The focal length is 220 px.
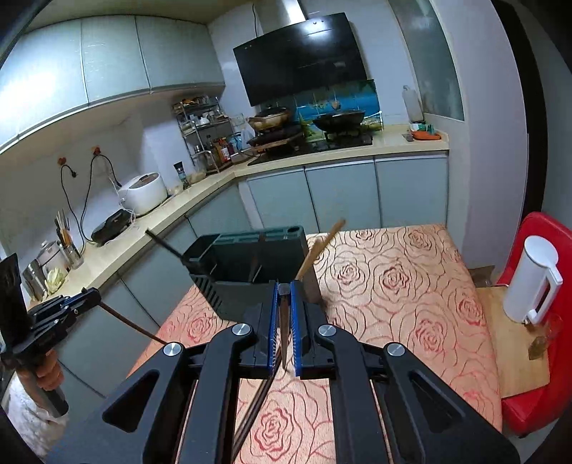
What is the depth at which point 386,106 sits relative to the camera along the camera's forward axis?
118.9 centimetres

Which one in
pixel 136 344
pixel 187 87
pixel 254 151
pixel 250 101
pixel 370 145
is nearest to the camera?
pixel 136 344

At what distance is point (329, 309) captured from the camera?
37.6 centimetres

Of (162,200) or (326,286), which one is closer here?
(326,286)

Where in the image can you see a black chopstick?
(283,328)

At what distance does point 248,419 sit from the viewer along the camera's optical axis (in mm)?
226

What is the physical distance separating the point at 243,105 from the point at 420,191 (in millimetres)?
1430

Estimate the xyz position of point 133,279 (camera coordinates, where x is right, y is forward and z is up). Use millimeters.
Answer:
(-576, 686, -173)

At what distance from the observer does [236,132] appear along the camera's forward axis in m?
1.67

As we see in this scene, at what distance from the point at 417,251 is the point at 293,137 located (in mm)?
1066

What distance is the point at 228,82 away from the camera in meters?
1.44

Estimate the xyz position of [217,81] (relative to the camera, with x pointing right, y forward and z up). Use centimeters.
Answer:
(-52.5, 136.9, 120.8)

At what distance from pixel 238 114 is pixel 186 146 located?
522 mm

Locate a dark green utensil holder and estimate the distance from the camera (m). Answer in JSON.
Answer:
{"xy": [250, 271], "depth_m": 0.360}

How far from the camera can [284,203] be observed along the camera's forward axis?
127.0cm

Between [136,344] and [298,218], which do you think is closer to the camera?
[136,344]

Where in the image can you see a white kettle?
[532, 282]

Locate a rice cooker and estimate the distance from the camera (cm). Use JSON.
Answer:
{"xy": [143, 194], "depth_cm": 101.2}

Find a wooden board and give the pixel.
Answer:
(511, 342)

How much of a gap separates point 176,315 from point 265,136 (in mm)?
1117

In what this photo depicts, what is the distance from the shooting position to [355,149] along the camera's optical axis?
970 millimetres

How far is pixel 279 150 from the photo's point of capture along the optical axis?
53.34 inches
